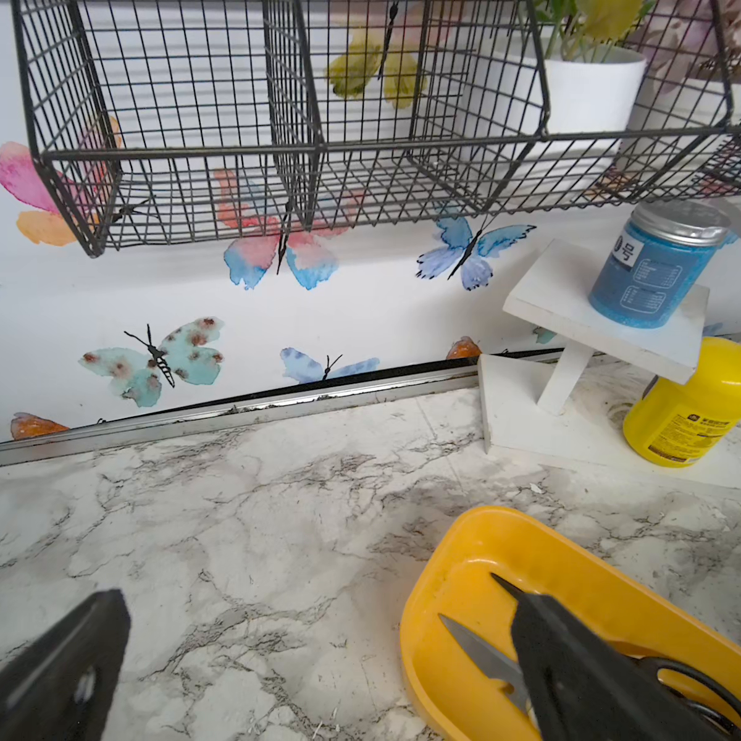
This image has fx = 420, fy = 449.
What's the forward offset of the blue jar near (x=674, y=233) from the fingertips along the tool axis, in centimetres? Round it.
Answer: 26 centimetres
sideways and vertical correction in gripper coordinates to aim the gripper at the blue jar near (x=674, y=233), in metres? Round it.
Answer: Right 0.27 metres, up 0.04 metres
